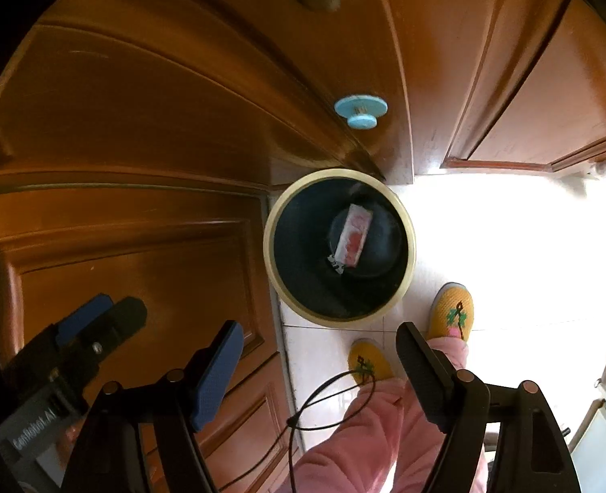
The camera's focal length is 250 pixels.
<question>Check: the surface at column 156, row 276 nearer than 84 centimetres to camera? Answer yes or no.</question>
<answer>Yes.</answer>
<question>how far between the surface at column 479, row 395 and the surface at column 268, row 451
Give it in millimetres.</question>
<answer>715 millimetres.</answer>
